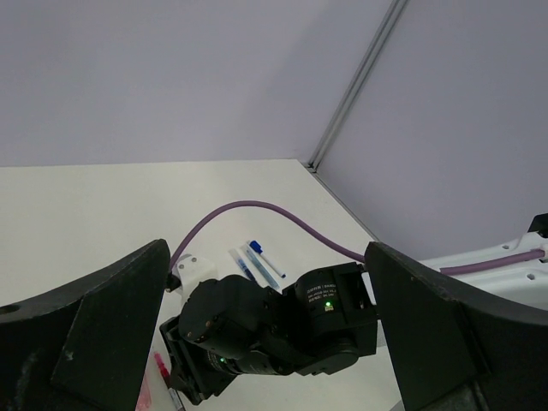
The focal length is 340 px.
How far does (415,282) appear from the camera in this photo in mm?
105

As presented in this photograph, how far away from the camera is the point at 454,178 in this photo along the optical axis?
84.0cm

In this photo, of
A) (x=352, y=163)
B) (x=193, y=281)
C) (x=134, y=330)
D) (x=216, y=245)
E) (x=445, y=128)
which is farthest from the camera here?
(x=352, y=163)

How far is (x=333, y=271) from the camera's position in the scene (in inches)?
12.35

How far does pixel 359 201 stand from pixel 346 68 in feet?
1.319

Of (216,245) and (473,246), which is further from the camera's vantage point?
(473,246)

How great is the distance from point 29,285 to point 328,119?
0.884 metres

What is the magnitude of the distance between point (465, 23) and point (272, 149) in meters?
0.575

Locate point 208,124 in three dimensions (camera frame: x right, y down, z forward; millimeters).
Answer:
(-164, -206, 819)

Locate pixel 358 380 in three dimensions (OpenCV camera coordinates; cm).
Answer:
(14.3, 29.6, 57.1)

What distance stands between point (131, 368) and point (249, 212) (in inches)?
27.35

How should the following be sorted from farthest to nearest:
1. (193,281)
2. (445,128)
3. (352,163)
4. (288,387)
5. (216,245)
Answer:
1. (352,163)
2. (445,128)
3. (216,245)
4. (288,387)
5. (193,281)

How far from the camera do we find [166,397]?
0.440 meters

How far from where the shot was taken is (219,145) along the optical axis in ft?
2.901

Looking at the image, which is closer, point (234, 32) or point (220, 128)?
point (234, 32)

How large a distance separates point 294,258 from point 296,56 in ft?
1.627

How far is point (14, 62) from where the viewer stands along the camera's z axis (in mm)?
530

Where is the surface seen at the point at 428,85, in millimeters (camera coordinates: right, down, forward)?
(398, -321, 861)

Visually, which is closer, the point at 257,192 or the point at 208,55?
the point at 208,55

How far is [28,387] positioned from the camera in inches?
2.61

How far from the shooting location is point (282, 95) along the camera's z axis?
88.8 cm

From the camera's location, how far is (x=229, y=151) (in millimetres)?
919

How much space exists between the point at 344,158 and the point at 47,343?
1.072m
